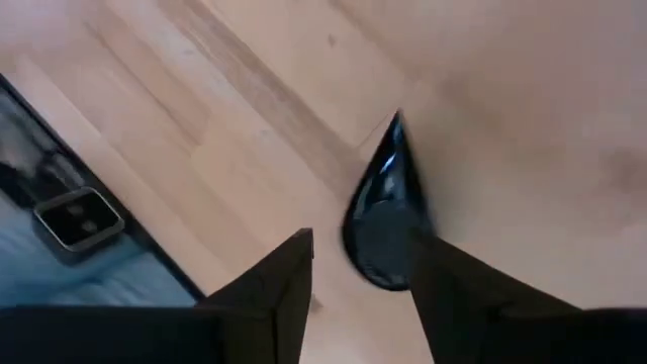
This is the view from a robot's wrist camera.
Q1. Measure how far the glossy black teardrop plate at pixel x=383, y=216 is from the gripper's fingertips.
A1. The glossy black teardrop plate is 5.3 cm away.

